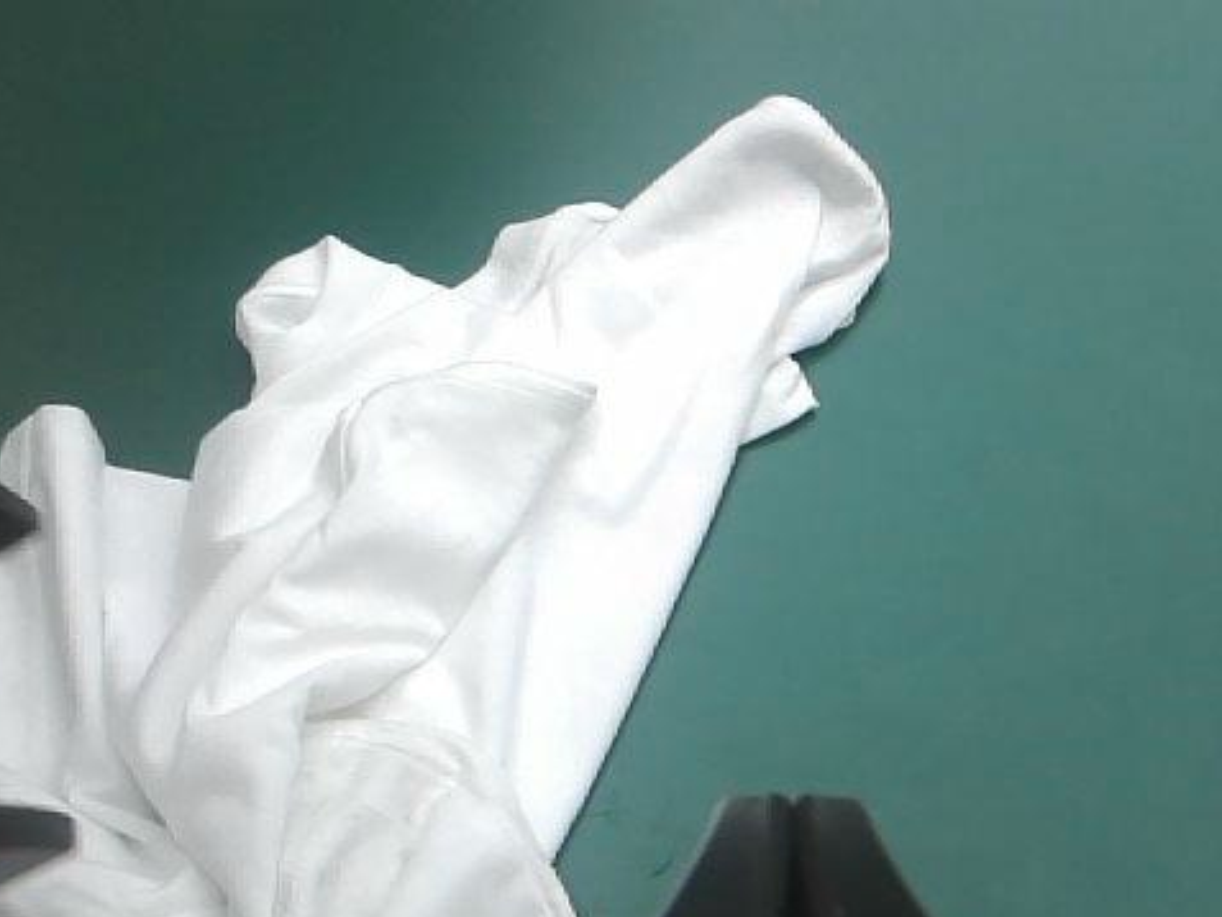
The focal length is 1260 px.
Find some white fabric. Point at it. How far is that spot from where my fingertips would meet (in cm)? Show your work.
Where the fingertips would meet: at (790, 887), depth ≈ 12.2 cm
White fabric: at (313, 680), depth ≈ 36.0 cm
Ahead = object depth - fingertip depth = 36.0 - 12.2 = 23.8 cm
Right of the fingertips ≈ -13.2 cm
Down from the fingertips ≈ 0.3 cm
Distance = sqrt(ahead^2 + right^2 + down^2) = sqrt(23.8^2 + (-13.2)^2 + 0.3^2) = 27.2 cm
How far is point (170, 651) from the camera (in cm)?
36.0
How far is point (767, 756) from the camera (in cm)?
38.1
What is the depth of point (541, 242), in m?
0.442
